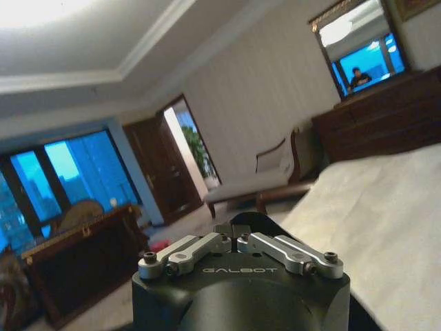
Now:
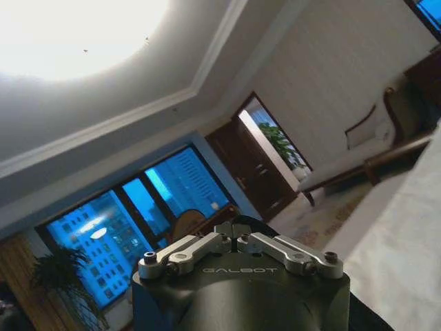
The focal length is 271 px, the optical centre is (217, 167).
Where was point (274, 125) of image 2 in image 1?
[196, 131]
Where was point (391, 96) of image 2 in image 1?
[296, 136]
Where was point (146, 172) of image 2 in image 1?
[46, 147]
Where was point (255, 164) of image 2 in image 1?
[169, 165]
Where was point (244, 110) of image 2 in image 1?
[171, 109]
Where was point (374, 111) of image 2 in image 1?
[283, 144]
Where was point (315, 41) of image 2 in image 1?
[248, 64]
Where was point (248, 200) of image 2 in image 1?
[154, 200]
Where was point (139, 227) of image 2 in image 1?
[20, 208]
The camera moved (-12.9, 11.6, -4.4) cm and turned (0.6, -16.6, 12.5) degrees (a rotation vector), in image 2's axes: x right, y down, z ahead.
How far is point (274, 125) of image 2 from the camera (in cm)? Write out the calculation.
In image 1: (196, 131)
Lens distortion: small
With the camera's turn undone = (196, 131) rotated by (-0.6, 16.6, -12.5) degrees = (268, 130)
Shift in x = 268 − 274 = -6 px, too small to triangulate
Estimated depth ≈ 480.3 cm
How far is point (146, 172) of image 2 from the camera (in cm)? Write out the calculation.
In image 1: (46, 147)
Lens distortion: small
With the camera's turn undone = (46, 147) rotated by (-0.6, 16.6, -12.5) degrees = (141, 177)
Shift in x = 141 − 146 = -5 px, too small to triangulate
Estimated depth ≈ 531.2 cm
